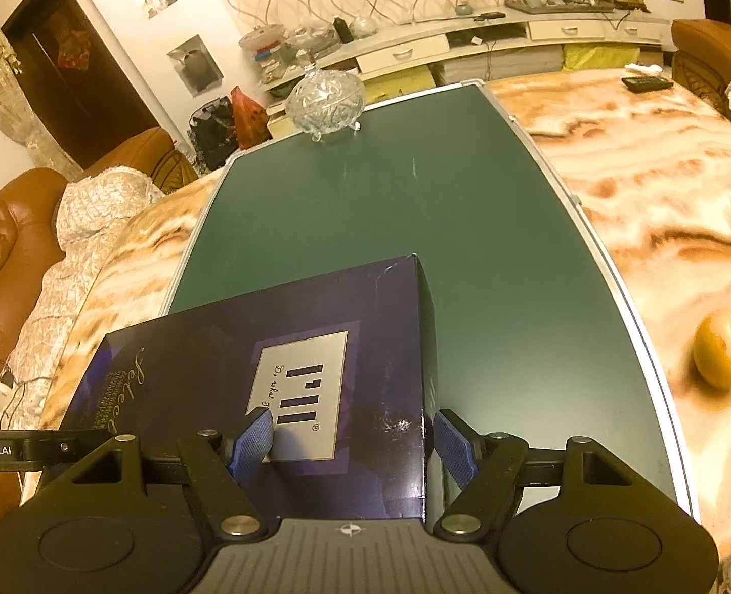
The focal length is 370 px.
Question: What's the range from the camera to the surface at (170, 45)? Answer in a sentence.
Answer: The surface at (170, 45) sits about 1625 mm away.

Question: What is the distance between the camera and the surface at (458, 344)? Tell me briefly.
Answer: About 320 mm.

Question: How far is it from the surface at (170, 45) over to the surface at (606, 85)? Answer in a sentence.
Answer: I'd say 2187 mm.

Question: depth from camera for the surface at (656, 312)
Tell me briefly.
Answer: About 278 mm.

